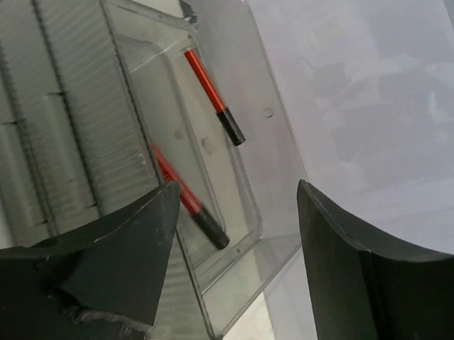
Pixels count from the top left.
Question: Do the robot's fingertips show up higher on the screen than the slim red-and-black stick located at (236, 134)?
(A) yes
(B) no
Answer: B

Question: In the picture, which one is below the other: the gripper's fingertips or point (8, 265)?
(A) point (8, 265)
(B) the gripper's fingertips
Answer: A

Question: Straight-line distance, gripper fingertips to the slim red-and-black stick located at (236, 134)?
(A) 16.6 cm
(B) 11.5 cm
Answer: A

